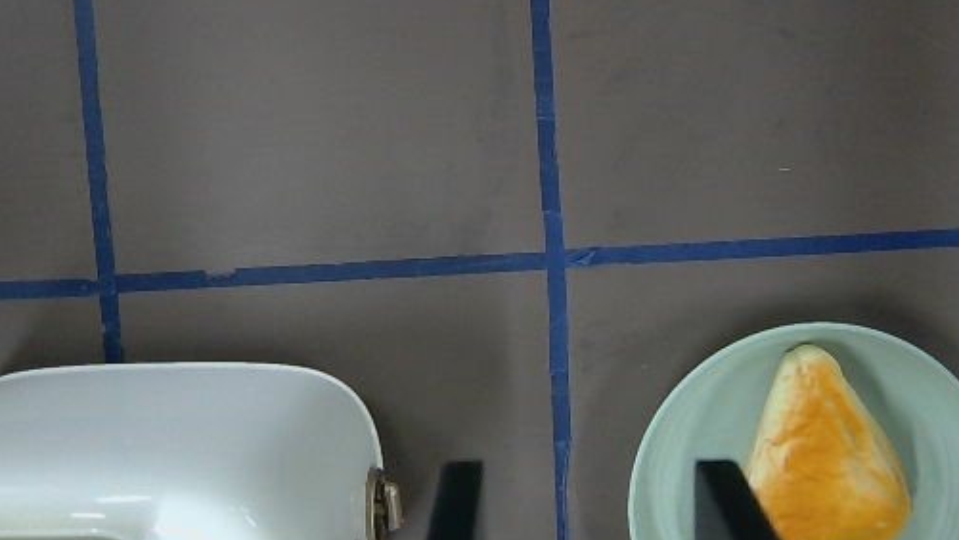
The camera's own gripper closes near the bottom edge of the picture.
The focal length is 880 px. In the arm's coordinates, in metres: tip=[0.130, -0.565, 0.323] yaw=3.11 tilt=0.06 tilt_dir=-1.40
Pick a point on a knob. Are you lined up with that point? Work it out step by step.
Knob: at (381, 504)
Where the gripper would land: (555, 280)
Offset right in the picture ≈ -0.090 m
Offset up in the picture ≈ -0.107 m
Picture right, in the arm's axes = (cos(yaw), sin(yaw)) = (cos(3.11), sin(3.11)) = (-1.000, 0.032)
Picture up, in the arm's axes = (-sin(yaw), cos(yaw)) = (-0.032, -1.000)
Move = offset right × picture right + offset up × picture up = -0.090 × (-1.000, 0.032) + (-0.107) × (-0.032, -1.000) = (0.093, 0.104) m
Target = tip + move = (0.130, -0.565) + (0.093, 0.104) = (0.223, -0.461) m
Distance to move = √(0.093² + 0.104²) = 0.140 m
Lined up (within 0.02 m)? 0.140 ≥ 0.02, so no
